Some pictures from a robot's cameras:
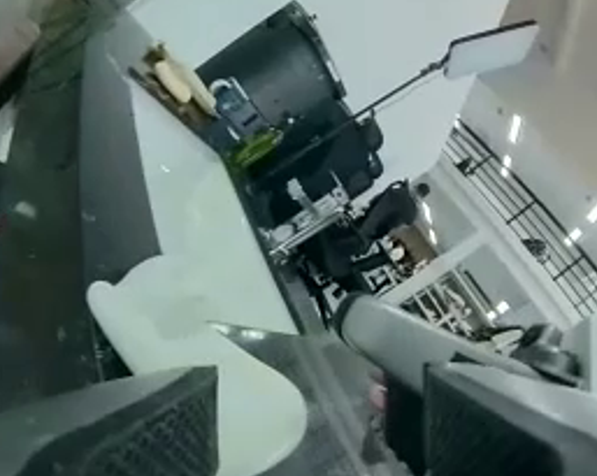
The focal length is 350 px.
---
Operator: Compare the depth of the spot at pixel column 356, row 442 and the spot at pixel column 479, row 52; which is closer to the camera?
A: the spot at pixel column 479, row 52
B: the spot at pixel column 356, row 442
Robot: B
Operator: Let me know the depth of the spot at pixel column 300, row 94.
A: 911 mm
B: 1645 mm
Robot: B
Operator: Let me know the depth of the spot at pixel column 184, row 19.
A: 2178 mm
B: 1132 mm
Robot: B
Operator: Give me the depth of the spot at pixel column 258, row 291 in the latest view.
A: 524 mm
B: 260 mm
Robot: A
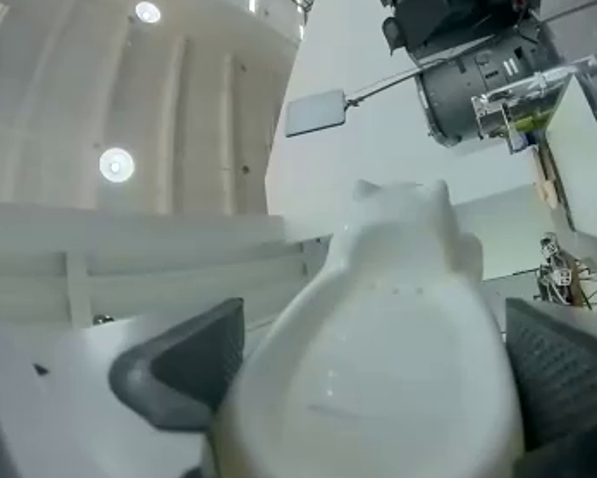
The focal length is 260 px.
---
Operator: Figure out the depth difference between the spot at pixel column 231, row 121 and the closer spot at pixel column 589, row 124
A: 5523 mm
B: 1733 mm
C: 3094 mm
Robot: A
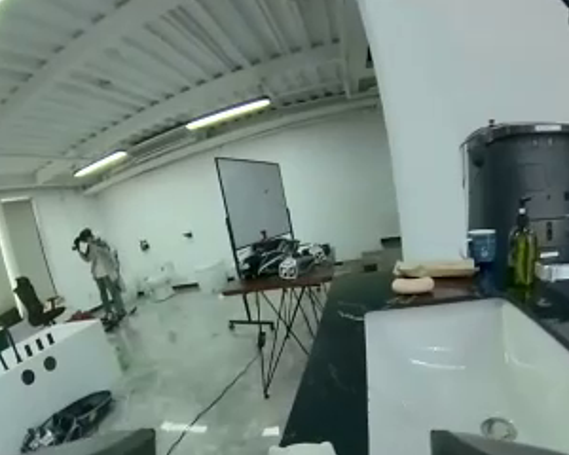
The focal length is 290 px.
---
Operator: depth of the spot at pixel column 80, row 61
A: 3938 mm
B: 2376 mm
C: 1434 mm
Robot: B
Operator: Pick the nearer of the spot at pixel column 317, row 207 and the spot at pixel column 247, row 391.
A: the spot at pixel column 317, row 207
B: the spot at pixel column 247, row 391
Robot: B
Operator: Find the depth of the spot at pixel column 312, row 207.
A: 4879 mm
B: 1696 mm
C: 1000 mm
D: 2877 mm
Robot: A
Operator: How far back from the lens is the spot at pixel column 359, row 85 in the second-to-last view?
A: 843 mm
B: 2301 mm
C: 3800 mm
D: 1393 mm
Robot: B
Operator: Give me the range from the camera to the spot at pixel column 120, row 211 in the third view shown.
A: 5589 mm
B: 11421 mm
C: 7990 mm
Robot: A
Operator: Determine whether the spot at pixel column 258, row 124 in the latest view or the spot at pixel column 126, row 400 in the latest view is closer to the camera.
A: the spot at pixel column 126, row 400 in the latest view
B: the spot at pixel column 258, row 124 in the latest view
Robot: A
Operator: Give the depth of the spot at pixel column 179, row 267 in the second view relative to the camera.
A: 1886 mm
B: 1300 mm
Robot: A
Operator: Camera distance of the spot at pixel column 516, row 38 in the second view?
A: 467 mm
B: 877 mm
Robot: B
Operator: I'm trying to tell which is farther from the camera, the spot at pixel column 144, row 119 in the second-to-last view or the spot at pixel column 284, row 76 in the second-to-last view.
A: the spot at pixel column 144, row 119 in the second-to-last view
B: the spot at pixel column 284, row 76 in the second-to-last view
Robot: B
